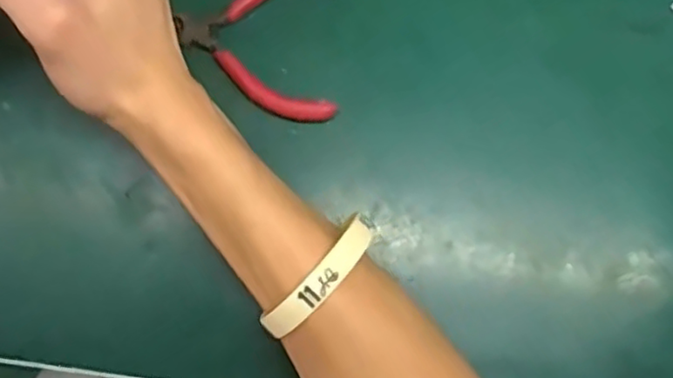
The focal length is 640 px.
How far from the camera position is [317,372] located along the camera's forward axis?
0.285 meters

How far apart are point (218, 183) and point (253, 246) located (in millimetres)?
32

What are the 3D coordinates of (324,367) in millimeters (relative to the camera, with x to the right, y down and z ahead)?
(-6, 75, 284)

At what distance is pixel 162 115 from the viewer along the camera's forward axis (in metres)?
0.281

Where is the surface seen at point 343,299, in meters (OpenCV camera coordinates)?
(0.002, 0.046, 0.279)

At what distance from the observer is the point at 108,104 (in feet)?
0.906

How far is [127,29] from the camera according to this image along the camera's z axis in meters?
0.258

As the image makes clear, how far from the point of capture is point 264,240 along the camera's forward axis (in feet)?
0.929

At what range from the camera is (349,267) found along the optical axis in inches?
11.02

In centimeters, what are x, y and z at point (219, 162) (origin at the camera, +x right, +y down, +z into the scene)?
(-5.2, -1.3, 28.3)

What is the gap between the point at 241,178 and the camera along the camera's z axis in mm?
285

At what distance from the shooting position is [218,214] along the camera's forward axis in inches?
11.22

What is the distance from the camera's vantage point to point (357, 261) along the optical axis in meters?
0.284
